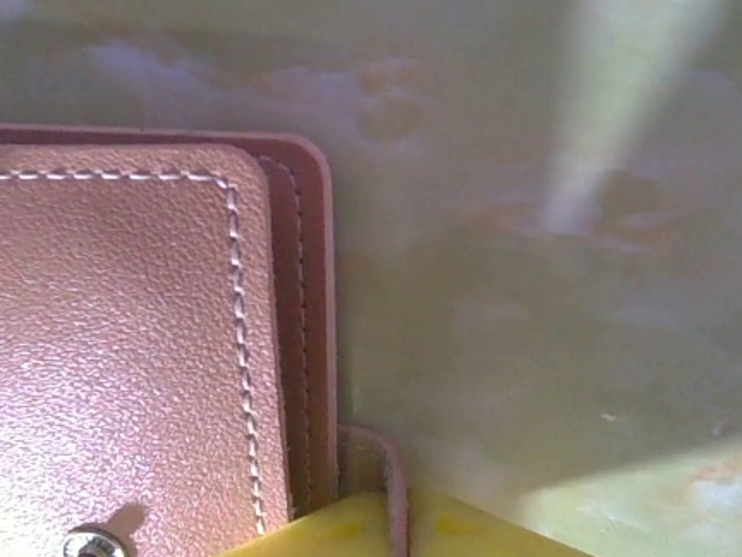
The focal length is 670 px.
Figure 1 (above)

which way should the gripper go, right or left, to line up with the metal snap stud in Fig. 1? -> left
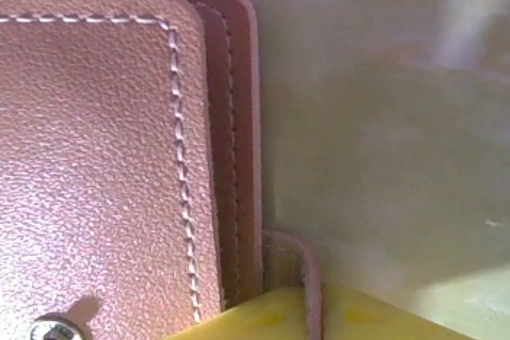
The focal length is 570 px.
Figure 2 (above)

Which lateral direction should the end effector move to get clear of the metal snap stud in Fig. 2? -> right
